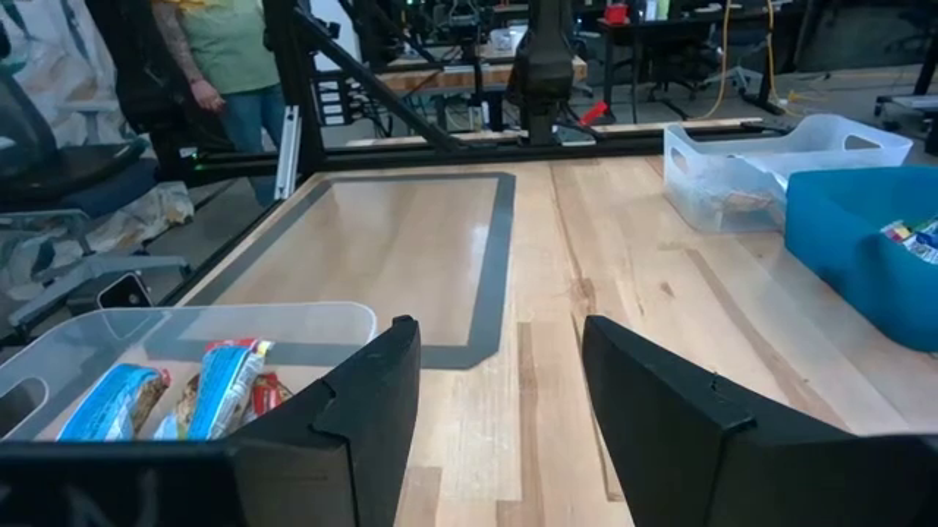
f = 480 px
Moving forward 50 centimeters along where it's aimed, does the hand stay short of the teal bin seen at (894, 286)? No.
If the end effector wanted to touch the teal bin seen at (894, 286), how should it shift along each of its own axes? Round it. Go 0.28 meters to the right, 0.07 meters down and 0.20 meters forward.
